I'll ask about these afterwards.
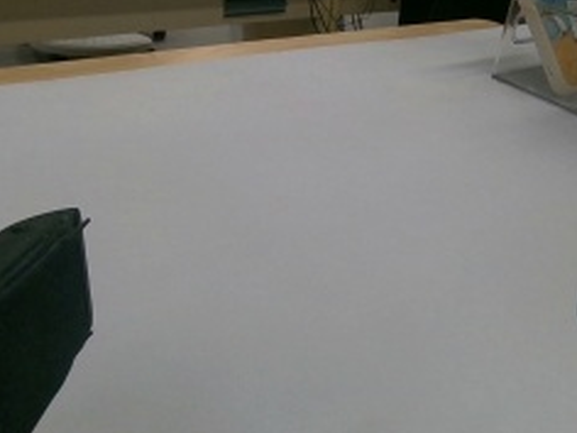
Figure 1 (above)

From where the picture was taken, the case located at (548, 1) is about 440mm away.
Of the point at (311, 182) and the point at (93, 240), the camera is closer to the point at (93, 240).
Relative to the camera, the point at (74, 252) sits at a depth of 85mm.
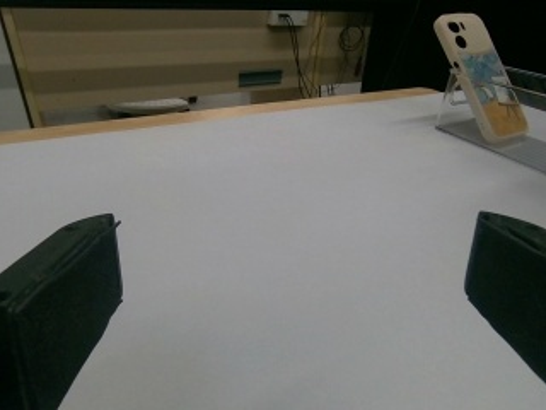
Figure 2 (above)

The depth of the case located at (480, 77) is 452mm.
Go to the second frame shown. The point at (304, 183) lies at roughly 337mm from the camera.
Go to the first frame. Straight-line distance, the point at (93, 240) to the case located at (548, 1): 412mm.
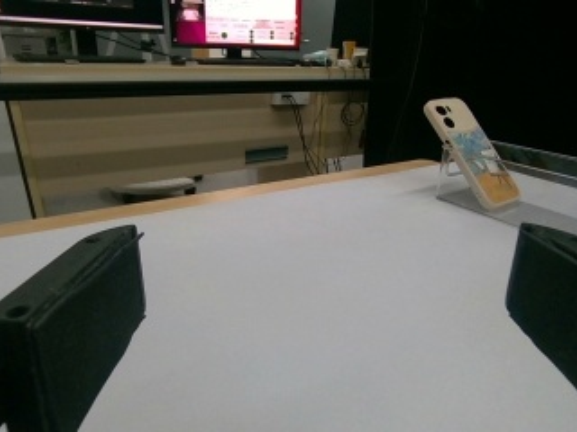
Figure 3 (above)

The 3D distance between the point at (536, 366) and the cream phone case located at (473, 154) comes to 332mm.
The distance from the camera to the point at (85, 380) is 68mm.
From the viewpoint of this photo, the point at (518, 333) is 278mm away.
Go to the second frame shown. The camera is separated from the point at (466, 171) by 383mm.
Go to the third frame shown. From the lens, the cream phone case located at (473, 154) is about 517mm away.
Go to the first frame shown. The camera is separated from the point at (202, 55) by 531mm.
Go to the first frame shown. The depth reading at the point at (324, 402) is 187mm.
